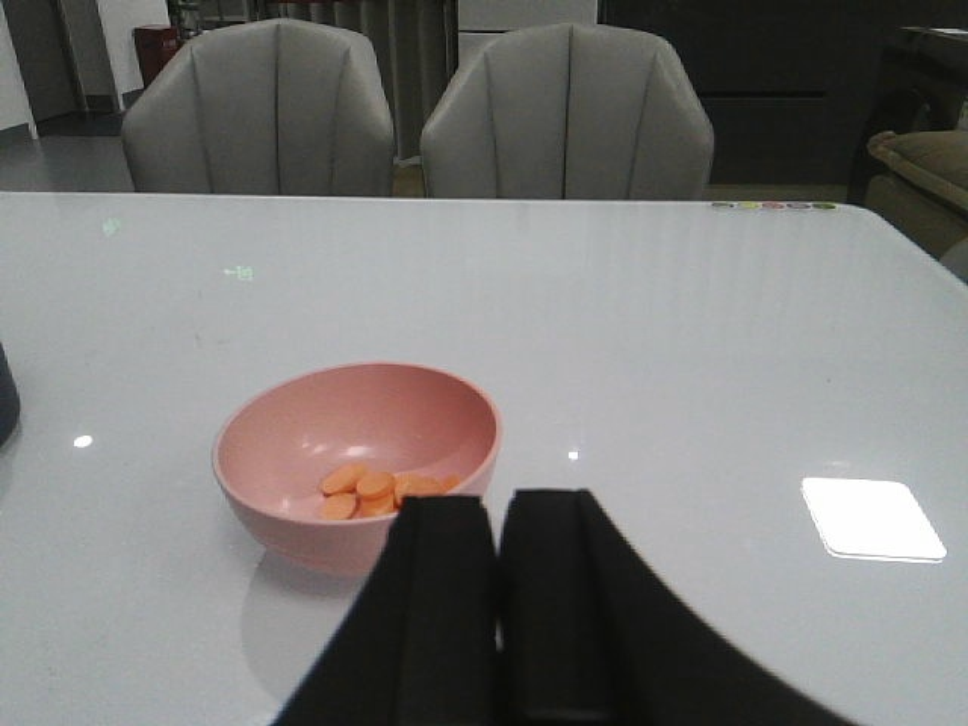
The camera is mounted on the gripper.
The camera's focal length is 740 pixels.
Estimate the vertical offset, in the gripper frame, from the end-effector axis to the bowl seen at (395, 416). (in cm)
You'd move 11.5 cm down.
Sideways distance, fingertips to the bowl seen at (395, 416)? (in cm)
Maybe 5.3 cm to the left.
